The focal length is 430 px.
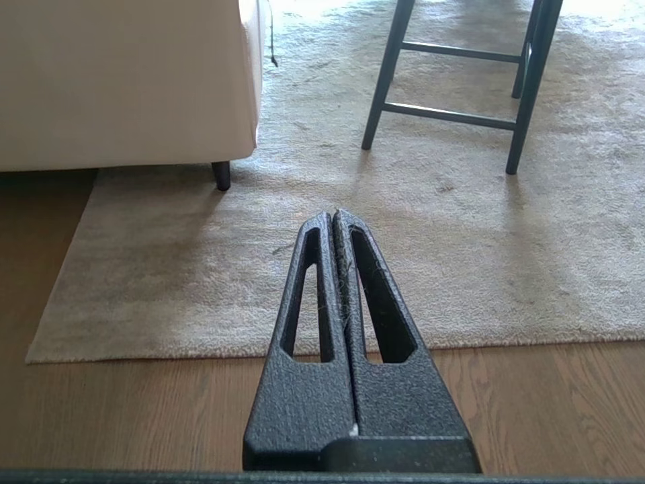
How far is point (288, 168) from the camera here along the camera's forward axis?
1116 millimetres

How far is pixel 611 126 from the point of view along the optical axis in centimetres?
124.3

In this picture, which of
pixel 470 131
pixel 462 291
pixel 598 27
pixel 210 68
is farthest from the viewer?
pixel 598 27

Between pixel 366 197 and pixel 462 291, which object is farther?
pixel 366 197

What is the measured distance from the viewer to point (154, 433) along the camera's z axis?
2.297 ft

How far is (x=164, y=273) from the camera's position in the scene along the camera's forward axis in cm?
89.5

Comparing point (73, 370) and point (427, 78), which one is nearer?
point (73, 370)

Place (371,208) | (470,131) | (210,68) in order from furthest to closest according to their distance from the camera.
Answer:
(470,131) → (371,208) → (210,68)

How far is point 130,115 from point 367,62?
35.36 inches

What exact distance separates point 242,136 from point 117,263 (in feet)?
1.27

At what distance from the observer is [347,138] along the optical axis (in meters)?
1.20

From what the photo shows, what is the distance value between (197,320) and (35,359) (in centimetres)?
30.6

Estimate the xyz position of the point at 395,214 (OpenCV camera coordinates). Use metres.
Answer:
(0.167, -0.063, 1.015)

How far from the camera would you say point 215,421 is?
71.5 centimetres

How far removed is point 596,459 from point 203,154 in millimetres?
885

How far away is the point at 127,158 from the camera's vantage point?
0.89 metres

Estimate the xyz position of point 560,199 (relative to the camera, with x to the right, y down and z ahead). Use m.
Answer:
(0.561, -0.099, 1.054)

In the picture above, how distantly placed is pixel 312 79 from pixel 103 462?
3.866 ft

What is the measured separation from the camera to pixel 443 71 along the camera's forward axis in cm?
143.2

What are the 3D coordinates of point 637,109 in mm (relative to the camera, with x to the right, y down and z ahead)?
(908, -384, 1296)

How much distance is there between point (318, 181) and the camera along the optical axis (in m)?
1.08

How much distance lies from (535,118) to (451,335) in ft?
2.55
